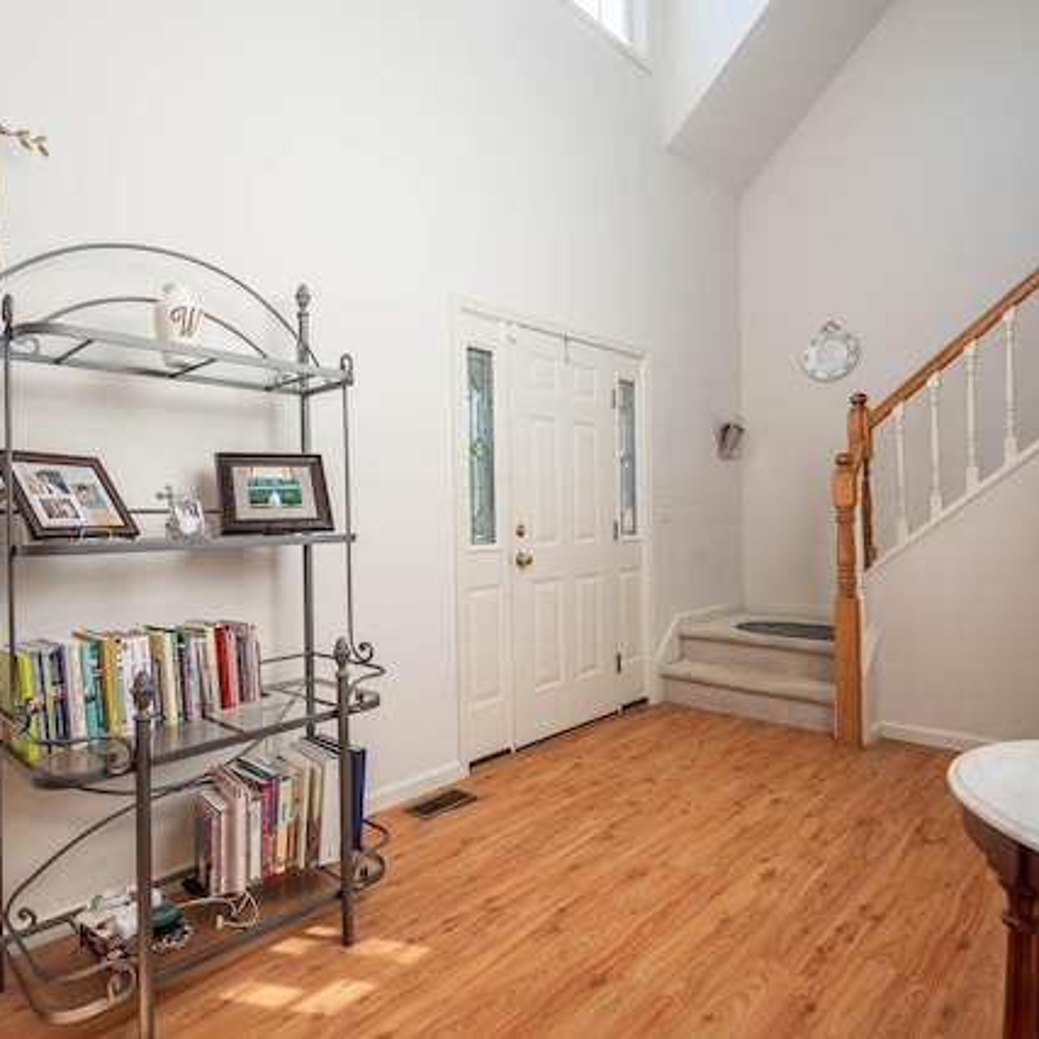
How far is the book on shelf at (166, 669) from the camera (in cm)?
193.8
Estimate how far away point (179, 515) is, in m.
2.08
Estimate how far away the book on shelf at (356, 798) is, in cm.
241.4
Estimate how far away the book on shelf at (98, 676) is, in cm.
183.1
